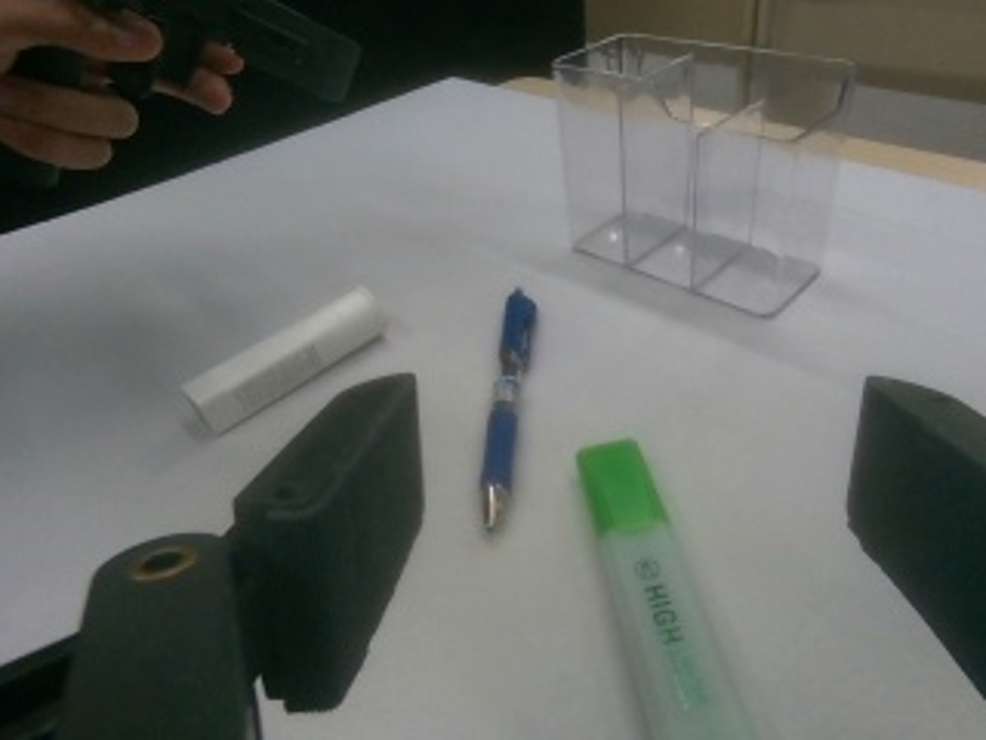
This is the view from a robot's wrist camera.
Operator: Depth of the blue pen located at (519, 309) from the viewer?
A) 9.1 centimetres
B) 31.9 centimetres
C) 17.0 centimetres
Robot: B)
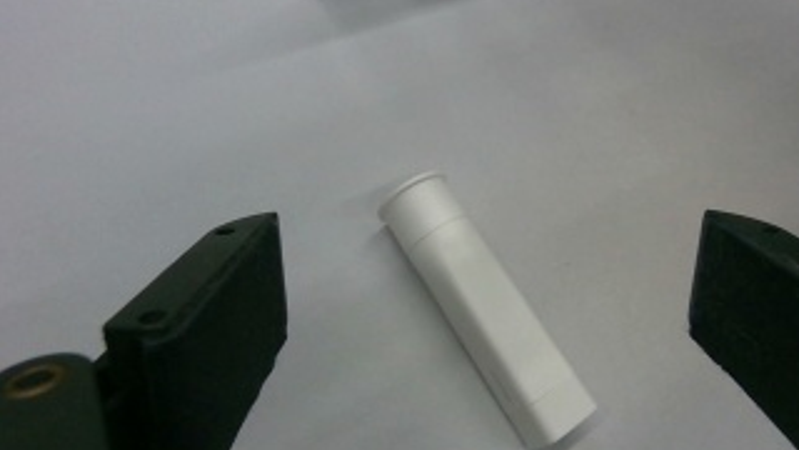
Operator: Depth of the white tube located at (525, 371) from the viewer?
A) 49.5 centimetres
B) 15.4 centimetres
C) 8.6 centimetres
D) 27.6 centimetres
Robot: B)
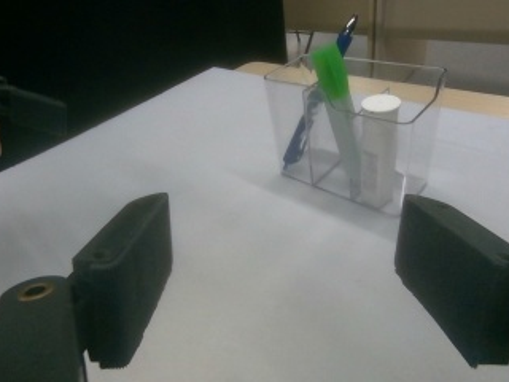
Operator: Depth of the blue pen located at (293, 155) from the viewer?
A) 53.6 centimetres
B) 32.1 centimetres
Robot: B)
